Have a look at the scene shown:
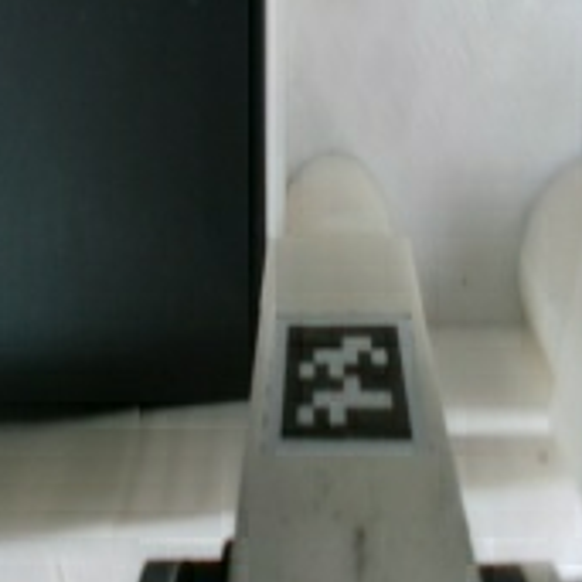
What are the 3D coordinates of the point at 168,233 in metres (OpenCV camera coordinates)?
(-0.034, -0.009, 0.150)

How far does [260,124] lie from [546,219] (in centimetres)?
7.8

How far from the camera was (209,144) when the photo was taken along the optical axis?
5.65 inches

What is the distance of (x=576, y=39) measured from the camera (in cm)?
13.6

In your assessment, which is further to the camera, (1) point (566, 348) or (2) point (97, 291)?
(2) point (97, 291)

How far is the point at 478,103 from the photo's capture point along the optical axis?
140mm

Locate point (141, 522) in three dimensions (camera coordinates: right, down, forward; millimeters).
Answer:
(-38, 33, 138)

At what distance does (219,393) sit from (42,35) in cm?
7.1

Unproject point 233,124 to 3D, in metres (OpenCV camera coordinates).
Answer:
(-0.015, -0.025, 0.142)

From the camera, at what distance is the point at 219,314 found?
156mm

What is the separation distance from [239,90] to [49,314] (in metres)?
0.07

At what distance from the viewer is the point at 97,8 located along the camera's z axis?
0.14m

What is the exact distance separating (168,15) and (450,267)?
8.5 centimetres

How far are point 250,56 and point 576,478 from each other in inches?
3.92

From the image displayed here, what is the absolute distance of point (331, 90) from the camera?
13.9cm

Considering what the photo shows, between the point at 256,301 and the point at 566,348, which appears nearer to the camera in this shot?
the point at 566,348

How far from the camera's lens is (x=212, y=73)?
139 millimetres

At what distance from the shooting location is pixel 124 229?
0.15 meters

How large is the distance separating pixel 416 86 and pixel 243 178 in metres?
0.05

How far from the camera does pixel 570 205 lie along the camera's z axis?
5.47 inches
